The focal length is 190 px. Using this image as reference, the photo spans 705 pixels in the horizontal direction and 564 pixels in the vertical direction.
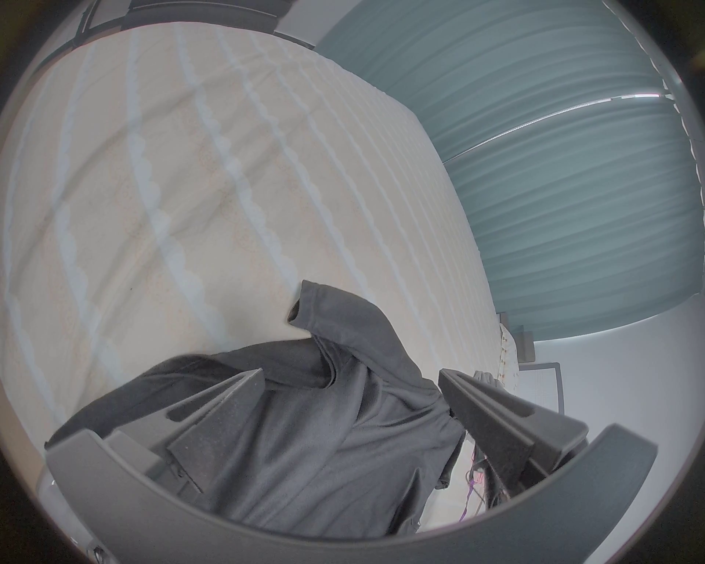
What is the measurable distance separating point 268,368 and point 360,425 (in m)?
0.124

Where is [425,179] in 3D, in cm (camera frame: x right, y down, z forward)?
(23.5, -32.7, 53.6)

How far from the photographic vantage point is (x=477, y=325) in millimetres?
610

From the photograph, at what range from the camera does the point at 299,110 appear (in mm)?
214

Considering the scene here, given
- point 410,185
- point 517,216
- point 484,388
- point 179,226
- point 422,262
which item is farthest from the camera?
point 517,216

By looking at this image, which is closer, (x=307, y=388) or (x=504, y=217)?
(x=307, y=388)

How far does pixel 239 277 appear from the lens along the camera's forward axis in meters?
0.135

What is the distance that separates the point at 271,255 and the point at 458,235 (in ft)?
2.329

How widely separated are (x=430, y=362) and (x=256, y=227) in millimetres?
337

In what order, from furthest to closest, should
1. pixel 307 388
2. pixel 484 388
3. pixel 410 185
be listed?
pixel 410 185
pixel 307 388
pixel 484 388

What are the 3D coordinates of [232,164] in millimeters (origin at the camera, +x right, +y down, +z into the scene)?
(-110, -109, 141)

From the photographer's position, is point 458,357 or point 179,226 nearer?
point 179,226

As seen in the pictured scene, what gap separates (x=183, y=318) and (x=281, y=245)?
0.100 meters

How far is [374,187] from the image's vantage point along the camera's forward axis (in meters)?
0.297

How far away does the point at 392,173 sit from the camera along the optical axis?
0.361 metres

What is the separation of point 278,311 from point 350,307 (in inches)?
2.79

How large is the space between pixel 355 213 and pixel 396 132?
0.447 meters

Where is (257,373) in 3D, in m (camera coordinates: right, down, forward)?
(-0.049, 0.048, 0.087)

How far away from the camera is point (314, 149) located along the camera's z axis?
21.8 centimetres

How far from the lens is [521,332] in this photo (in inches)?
52.18

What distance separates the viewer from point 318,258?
191 millimetres

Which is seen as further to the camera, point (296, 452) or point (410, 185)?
point (410, 185)

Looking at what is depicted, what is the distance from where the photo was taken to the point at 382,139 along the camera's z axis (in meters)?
0.380
